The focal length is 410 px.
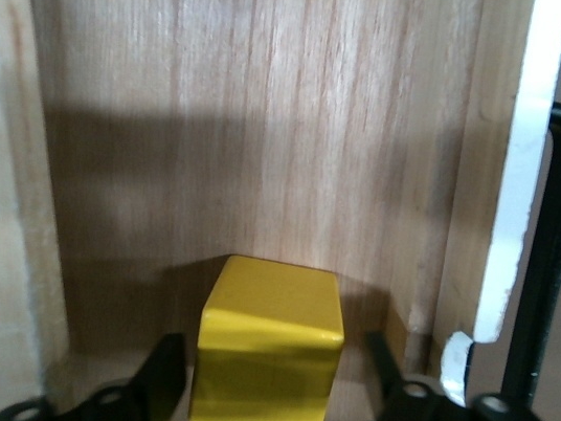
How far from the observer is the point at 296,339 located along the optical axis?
0.135 meters

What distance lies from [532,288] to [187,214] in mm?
142

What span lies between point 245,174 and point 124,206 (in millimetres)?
59

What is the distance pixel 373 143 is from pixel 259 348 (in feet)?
0.304

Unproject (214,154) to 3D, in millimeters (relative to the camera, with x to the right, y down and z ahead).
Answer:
(-29, -24, 177)

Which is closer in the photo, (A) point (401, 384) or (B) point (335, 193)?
(A) point (401, 384)

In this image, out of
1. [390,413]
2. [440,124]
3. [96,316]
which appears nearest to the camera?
[390,413]

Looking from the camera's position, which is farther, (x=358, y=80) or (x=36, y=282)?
(x=358, y=80)

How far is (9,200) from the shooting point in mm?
103

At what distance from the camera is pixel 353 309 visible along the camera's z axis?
0.188 metres

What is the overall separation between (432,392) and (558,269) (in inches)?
2.65

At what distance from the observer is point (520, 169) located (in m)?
0.100

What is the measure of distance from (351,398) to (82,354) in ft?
0.455

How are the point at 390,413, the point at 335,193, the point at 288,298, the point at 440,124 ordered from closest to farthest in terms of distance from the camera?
the point at 390,413 → the point at 440,124 → the point at 288,298 → the point at 335,193

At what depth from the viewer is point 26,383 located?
4.63 inches

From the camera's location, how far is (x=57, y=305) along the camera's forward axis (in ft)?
0.399

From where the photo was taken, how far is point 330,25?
15.8 cm

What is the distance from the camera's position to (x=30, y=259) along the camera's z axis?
10.8cm

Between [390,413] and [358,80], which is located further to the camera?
[358,80]

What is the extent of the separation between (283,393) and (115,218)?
10.9 cm

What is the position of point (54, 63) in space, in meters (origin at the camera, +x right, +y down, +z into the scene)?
(-0.096, -0.063, 0.174)

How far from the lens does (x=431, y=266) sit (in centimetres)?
14.0

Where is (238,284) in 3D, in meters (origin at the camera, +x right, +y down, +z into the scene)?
(-0.016, 0.029, 0.159)
